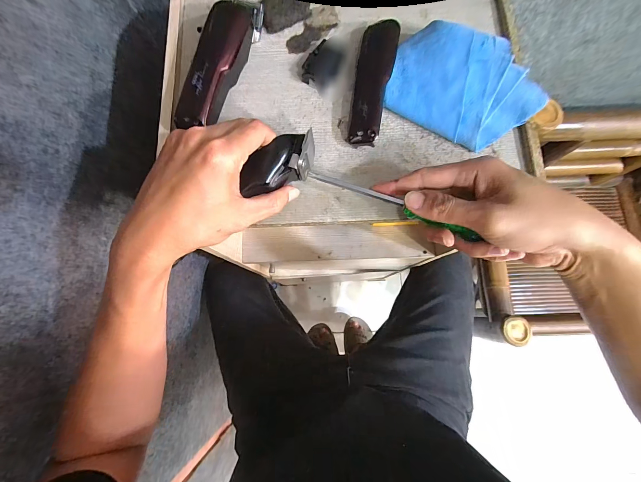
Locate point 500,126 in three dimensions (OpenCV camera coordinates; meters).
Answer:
(0.187, -0.120, 0.310)

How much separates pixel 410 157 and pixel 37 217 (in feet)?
1.330

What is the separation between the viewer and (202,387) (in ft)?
2.330

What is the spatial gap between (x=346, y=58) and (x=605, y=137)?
627 mm

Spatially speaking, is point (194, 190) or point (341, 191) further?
point (341, 191)

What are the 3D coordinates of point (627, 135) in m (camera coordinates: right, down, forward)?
(0.625, -0.214, 0.606)

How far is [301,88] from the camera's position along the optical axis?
33.7cm

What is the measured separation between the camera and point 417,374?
539 millimetres

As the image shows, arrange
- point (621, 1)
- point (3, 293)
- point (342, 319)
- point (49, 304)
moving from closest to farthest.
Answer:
1. point (3, 293)
2. point (49, 304)
3. point (621, 1)
4. point (342, 319)

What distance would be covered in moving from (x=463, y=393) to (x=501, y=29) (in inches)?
22.34

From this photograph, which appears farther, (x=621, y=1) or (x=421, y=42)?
(x=621, y=1)

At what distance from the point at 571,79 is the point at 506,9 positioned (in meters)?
0.356

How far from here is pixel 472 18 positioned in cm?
35.0

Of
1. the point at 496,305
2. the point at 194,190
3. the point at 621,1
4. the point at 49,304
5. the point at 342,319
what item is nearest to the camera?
the point at 194,190

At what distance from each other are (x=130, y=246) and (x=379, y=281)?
1.025 metres

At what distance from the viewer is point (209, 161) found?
0.216 metres

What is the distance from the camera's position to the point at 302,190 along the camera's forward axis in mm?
316

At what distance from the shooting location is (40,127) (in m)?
0.329

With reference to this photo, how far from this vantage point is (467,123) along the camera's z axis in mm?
299

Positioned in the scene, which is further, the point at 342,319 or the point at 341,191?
the point at 342,319

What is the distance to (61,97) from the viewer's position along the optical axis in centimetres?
36.2

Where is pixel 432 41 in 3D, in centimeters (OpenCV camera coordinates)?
(11.2, -19.8, 29.7)

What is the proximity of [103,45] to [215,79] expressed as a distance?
0.278 meters
